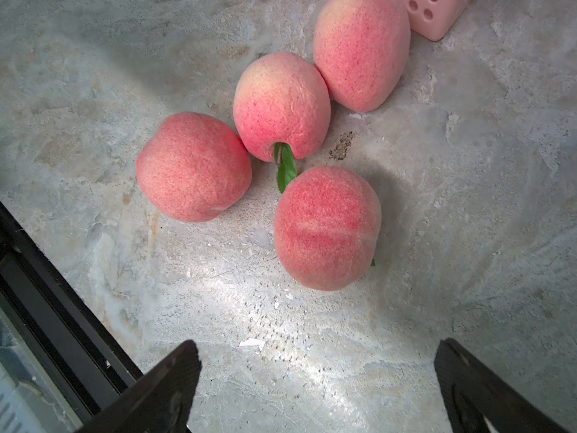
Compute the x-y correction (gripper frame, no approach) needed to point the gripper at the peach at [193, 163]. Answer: Left by 8.0 cm, up by 4.4 cm.
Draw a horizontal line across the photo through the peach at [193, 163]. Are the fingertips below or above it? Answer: Below.
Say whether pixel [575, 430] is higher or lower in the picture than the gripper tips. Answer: Lower.
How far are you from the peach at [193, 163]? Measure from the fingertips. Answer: 13.2 cm.
